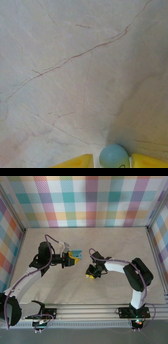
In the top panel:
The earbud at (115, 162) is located 10 mm from the end effector's fingertips.
